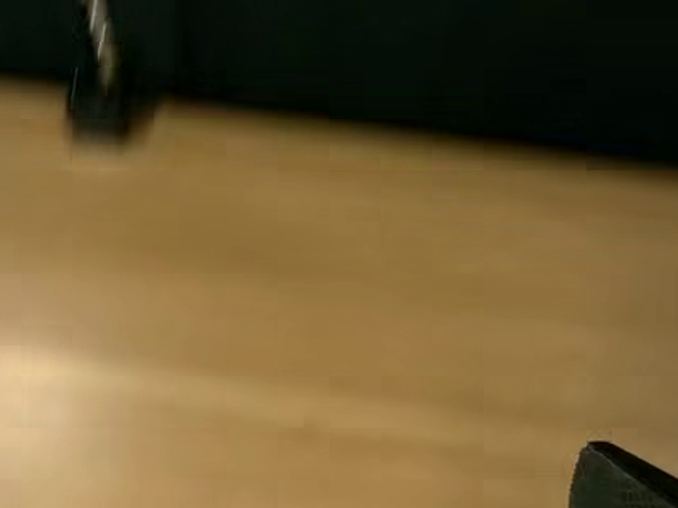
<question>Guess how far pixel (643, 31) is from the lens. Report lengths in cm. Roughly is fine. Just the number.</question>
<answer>51</answer>
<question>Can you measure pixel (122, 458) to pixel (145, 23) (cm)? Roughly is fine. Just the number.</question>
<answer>40</answer>
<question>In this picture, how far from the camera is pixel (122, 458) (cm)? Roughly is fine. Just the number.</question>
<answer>35</answer>
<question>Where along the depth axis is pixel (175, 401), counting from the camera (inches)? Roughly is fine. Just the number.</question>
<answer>15</answer>
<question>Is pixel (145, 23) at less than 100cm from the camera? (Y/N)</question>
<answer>Y.</answer>
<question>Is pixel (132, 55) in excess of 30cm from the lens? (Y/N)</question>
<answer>Y.</answer>
